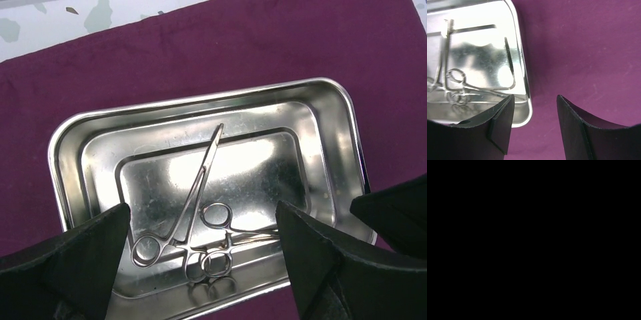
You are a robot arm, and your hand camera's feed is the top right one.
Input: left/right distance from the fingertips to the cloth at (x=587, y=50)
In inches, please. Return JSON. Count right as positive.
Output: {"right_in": 2.5}
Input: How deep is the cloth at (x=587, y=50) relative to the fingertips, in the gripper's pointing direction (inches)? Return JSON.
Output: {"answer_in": 1.9}
